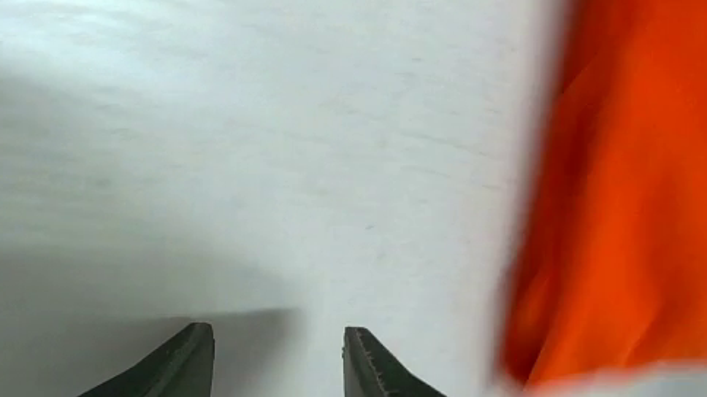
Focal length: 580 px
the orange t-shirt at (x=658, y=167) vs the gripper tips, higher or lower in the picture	higher
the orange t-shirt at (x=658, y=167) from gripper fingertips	16.1 centimetres
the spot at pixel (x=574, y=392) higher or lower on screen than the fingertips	lower
